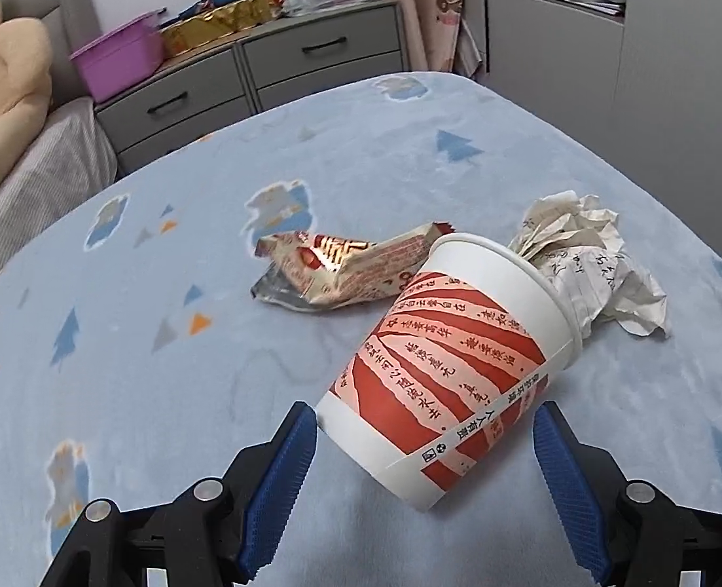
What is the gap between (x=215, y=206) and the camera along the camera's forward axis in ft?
1.035

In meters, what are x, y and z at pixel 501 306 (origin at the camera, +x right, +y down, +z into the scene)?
(0.042, 0.004, 0.116)

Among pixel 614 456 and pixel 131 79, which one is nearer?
pixel 614 456

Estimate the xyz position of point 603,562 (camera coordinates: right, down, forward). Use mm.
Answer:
(43, 50, 52)

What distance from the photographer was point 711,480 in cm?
10.8

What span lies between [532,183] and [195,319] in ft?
0.786

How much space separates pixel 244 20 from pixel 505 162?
118.1 centimetres

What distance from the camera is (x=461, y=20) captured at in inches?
40.15

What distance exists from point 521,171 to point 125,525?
296 mm

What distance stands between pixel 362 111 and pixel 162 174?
0.225 meters

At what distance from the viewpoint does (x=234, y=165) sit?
0.358m

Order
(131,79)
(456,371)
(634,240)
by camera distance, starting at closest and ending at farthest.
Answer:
(456,371) < (634,240) < (131,79)

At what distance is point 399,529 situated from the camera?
13.5cm

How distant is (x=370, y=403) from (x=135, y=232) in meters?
0.311

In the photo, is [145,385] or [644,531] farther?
[145,385]

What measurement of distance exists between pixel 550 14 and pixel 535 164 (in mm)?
717

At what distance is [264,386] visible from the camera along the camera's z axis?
191mm

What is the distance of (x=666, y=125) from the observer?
0.505 meters

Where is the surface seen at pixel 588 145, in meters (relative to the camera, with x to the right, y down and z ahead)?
(0.490, -0.341, 0.750)

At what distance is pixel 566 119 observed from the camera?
78.6cm

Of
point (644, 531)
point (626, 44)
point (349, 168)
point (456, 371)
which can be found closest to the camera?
point (644, 531)

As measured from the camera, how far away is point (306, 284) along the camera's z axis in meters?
0.204

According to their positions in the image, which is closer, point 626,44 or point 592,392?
point 592,392
